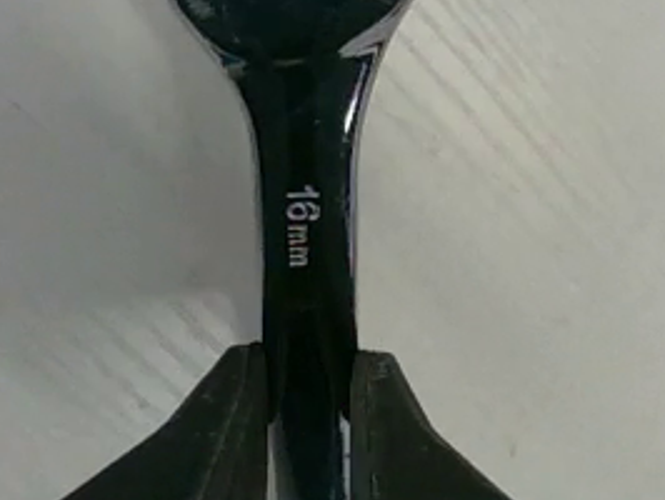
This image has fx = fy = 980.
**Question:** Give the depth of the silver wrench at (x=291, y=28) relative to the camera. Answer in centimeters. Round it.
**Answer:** Somewhere near 12 cm.

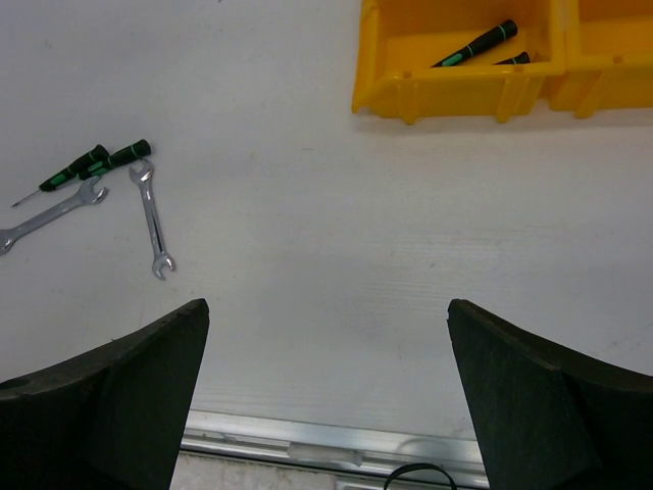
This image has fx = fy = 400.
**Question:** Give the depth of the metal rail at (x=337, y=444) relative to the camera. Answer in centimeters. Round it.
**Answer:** Somewhere near 35 cm.

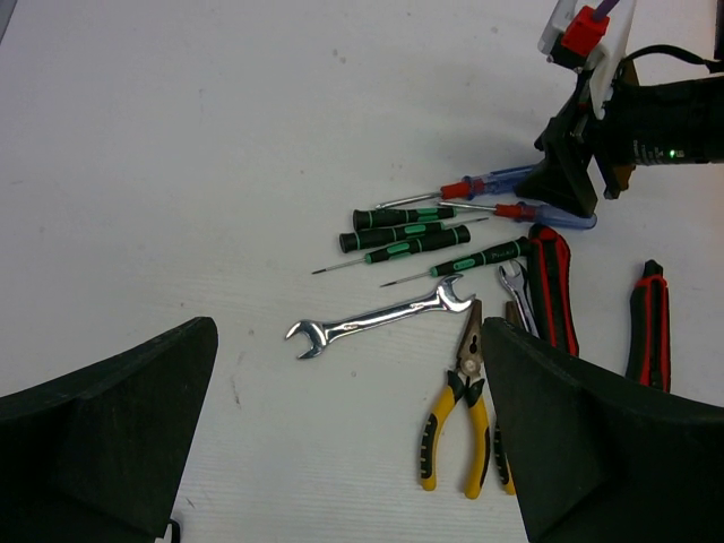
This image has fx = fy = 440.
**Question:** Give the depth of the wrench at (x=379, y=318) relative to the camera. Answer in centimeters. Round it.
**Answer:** Somewhere near 38 cm.

